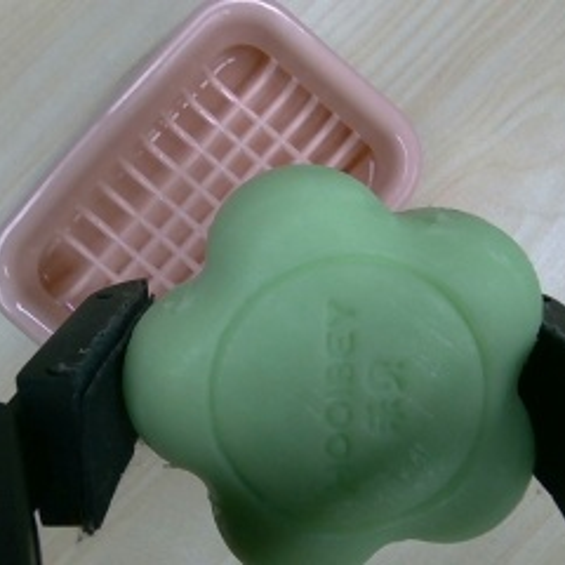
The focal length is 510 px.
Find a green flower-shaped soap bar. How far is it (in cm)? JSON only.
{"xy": [333, 377], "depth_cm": 7.1}
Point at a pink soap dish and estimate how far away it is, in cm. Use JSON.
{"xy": [201, 177], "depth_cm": 17.5}
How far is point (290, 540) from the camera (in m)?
0.076
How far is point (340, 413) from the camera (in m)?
0.072
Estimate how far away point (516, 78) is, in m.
0.185
